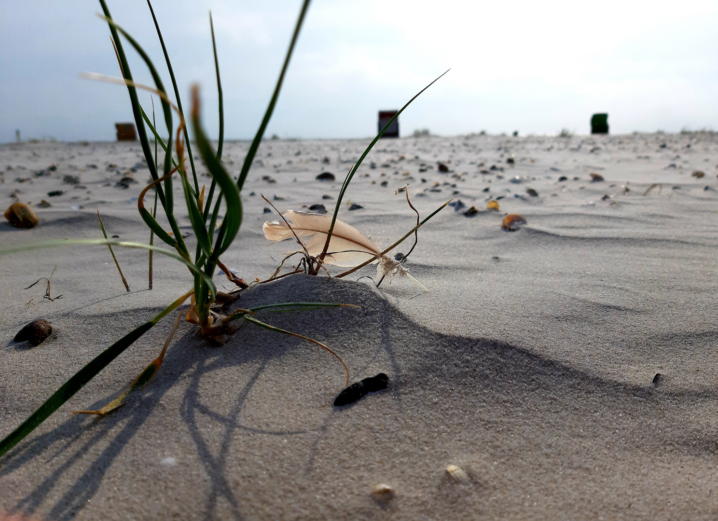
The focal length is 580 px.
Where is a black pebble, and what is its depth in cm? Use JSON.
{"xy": [361, 389], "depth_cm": 24.5}
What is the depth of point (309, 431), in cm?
22.5
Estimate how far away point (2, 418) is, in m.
0.243
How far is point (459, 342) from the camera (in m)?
0.274
